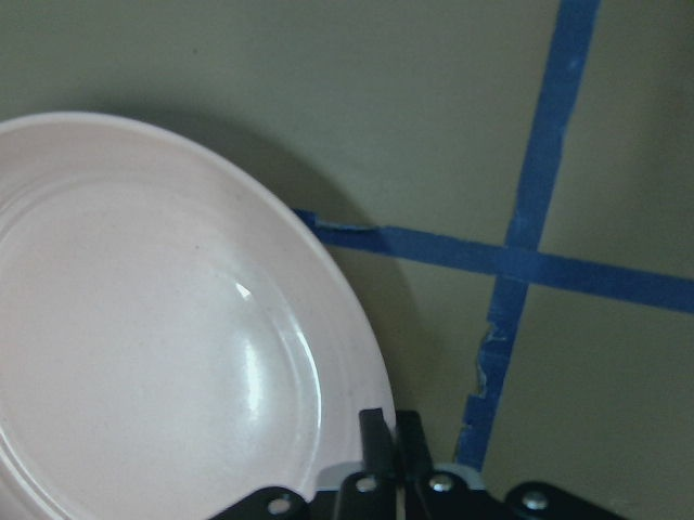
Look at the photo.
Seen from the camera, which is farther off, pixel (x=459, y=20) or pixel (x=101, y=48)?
pixel (x=101, y=48)
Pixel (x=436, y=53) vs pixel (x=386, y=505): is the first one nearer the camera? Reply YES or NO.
NO
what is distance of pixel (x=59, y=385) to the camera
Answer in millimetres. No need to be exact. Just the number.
193
